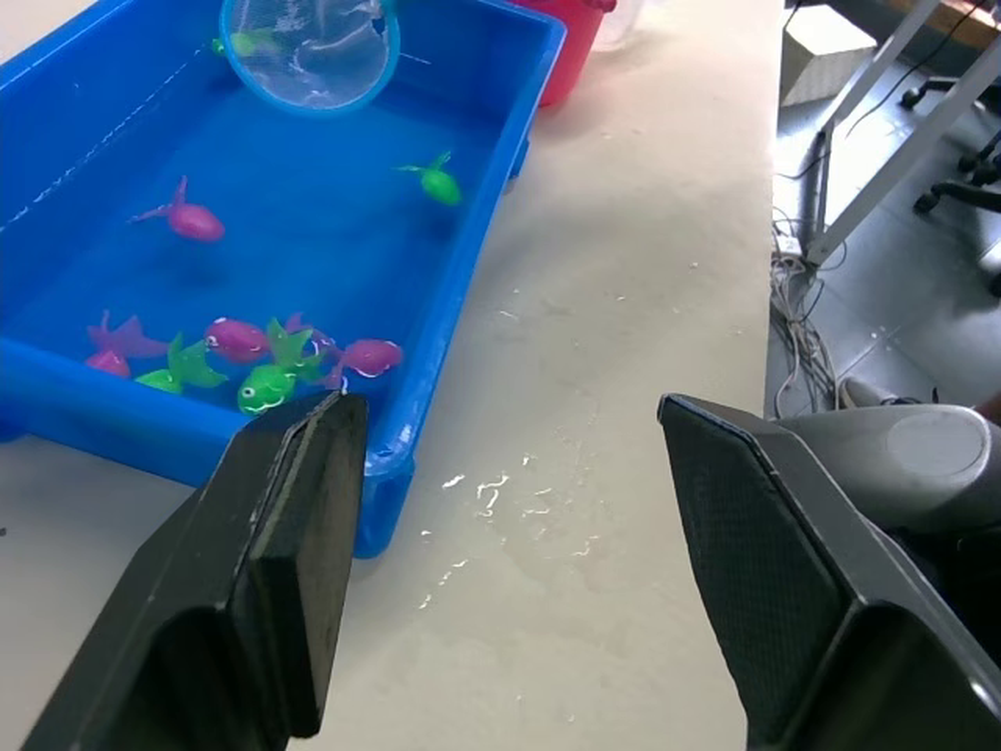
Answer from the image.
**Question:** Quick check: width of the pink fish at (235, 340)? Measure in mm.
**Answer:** 15 millimeters.

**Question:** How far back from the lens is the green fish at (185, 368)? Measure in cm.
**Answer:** 22.7 centimeters.

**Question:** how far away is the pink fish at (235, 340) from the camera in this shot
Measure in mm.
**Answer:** 234 millimeters.

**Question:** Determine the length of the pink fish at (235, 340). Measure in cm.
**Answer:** 2.3 centimeters.

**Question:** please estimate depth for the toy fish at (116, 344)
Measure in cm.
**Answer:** 23.1 centimeters.

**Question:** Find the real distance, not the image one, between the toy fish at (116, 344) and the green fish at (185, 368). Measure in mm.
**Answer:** 30 millimeters.

